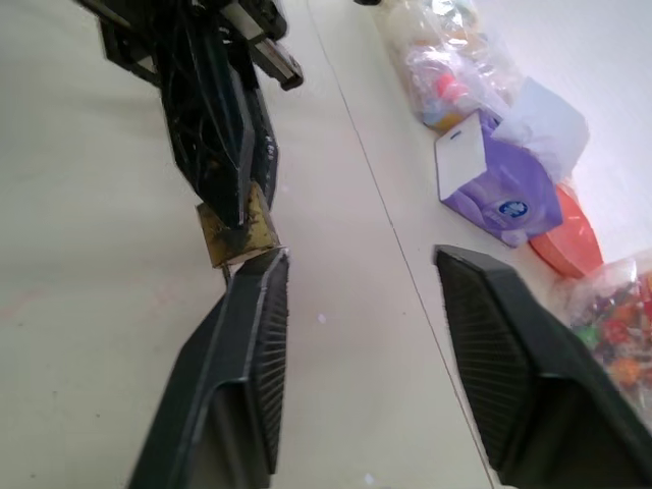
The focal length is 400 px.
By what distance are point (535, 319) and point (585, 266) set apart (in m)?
0.453

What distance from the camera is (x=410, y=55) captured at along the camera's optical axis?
0.430 meters

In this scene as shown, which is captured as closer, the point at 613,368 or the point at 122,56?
the point at 122,56

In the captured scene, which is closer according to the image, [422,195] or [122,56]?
[122,56]

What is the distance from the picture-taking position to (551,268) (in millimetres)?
444

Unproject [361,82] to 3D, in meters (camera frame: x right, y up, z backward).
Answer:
(0.041, 0.169, -0.416)

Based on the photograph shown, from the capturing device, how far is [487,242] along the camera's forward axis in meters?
0.401

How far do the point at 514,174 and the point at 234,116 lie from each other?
1.053ft

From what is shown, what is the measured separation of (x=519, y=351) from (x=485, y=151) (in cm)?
34.2

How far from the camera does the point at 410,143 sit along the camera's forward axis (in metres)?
0.411

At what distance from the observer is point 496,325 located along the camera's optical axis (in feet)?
0.220

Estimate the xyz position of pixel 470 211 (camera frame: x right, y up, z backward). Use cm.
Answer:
(14.0, 3.1, -37.9)

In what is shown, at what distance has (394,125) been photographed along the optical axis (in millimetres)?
412

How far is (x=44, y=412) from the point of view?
14.4cm

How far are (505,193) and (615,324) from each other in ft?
0.497

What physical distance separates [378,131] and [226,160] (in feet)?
0.969

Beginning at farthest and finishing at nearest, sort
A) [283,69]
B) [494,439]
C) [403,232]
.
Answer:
[403,232] > [283,69] > [494,439]

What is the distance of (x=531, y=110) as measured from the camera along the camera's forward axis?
0.365m

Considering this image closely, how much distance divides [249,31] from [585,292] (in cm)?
39.6

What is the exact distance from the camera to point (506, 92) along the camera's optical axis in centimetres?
48.3

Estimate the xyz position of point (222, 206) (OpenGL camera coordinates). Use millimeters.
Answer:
(-30, 11, -121)

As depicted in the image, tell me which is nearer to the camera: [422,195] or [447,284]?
[447,284]

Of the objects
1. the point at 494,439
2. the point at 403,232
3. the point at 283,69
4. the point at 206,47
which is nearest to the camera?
the point at 494,439
